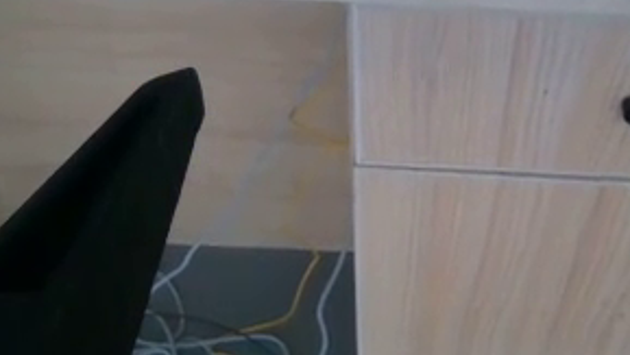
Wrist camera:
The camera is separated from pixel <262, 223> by 1.282 metres.
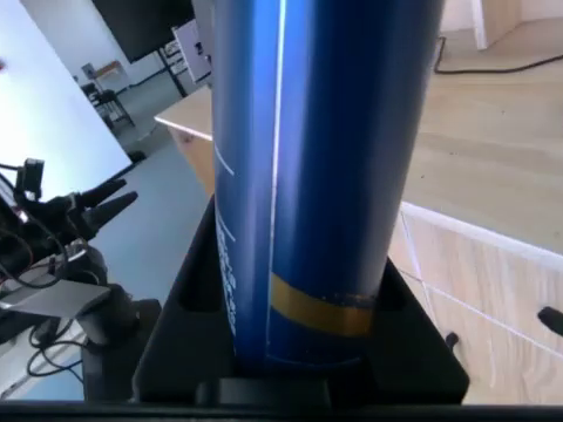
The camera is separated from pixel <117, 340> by 0.511 metres.
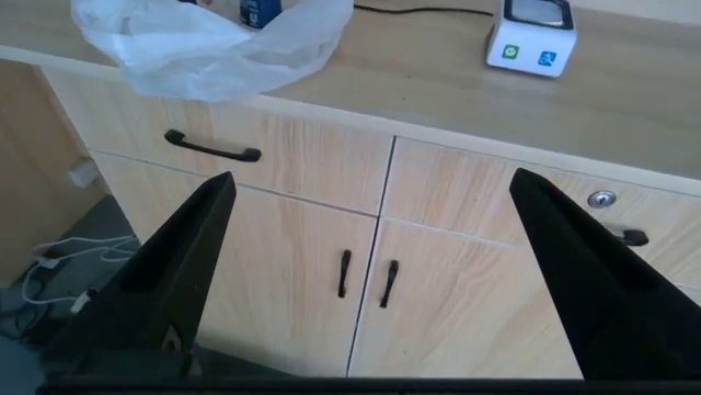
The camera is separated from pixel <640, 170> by 0.293 metres.
